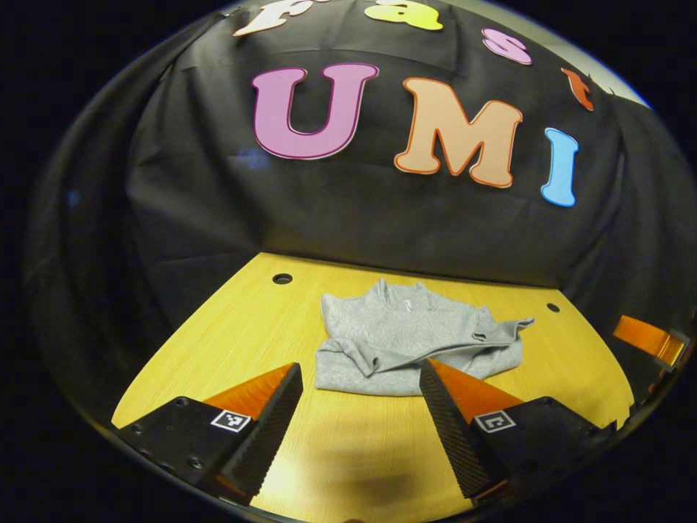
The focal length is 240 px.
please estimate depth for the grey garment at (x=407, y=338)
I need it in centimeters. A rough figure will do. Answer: Looks like 42 cm.
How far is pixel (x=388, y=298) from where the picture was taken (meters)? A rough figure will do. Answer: Close to 0.53 m.
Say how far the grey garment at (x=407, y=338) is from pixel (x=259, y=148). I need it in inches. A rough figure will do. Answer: Best guess: 24 in.
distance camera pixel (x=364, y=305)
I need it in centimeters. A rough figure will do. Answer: Looks like 50 cm.
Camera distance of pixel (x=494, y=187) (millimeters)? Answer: The depth is 455 mm.
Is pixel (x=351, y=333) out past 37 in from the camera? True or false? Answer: false
